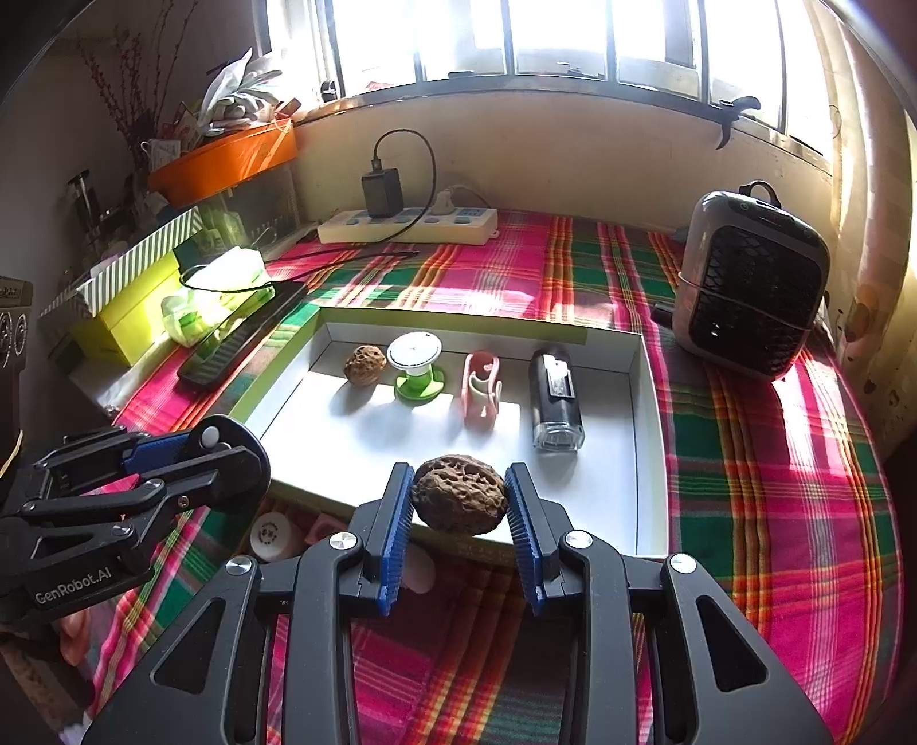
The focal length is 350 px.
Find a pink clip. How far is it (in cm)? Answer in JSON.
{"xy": [482, 389], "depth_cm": 21.4}
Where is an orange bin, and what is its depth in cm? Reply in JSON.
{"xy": [211, 169], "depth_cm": 33.6}
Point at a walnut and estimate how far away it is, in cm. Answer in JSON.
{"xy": [457, 492], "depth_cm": 9.9}
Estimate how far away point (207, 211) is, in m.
0.399
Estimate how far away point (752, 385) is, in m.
0.208
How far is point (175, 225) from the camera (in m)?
0.319
